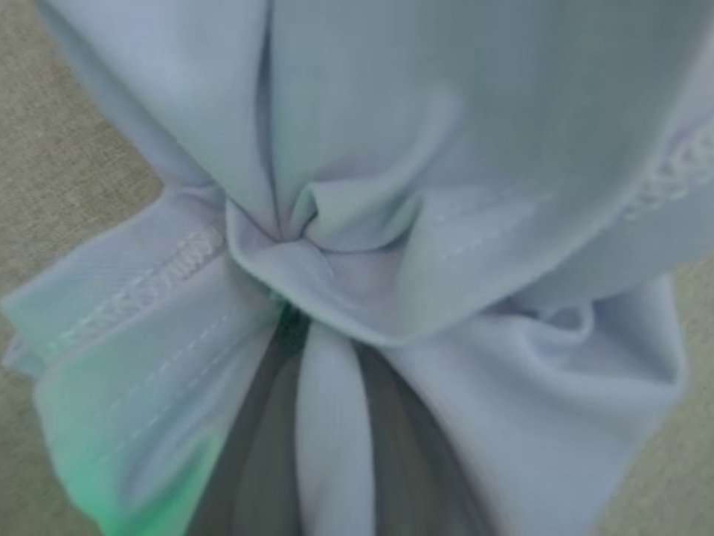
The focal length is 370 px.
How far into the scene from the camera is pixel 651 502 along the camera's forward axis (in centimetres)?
12.9

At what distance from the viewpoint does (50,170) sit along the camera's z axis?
0.284 feet

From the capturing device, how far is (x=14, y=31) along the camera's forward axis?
8.9 centimetres

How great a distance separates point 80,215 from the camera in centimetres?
8.7

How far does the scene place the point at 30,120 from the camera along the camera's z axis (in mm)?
87

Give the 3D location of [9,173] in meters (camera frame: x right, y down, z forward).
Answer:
(-0.092, -0.025, 0.083)

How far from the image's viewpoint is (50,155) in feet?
0.286

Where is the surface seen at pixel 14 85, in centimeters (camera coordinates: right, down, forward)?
(-9.7, -5.2, 8.7)

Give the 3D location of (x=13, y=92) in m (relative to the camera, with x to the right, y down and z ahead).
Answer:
(-0.097, -0.049, 0.087)

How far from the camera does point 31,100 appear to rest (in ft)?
0.289

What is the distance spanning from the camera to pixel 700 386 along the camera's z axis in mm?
134

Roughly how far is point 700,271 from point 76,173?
205mm

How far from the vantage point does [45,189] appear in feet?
0.280

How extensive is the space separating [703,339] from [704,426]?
0.031 metres
